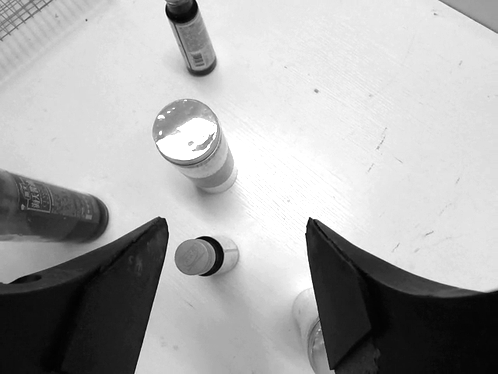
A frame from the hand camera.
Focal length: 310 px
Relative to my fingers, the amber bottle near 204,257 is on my left.
